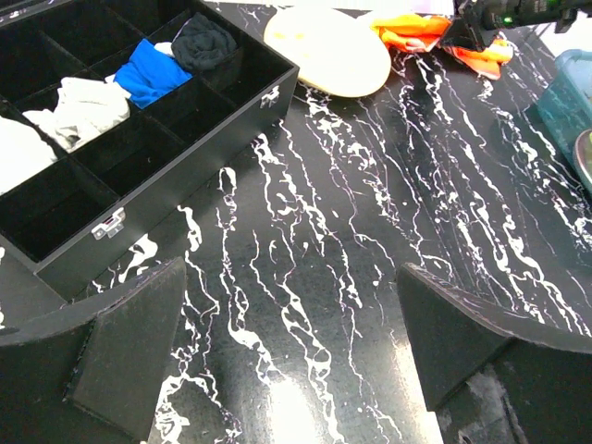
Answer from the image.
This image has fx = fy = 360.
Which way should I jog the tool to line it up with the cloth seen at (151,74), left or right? left
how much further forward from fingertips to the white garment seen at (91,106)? roughly 23.5 centimetres
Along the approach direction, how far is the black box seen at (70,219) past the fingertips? roughly 14.8 centimetres
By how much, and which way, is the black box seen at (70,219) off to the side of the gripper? 22.1 centimetres left
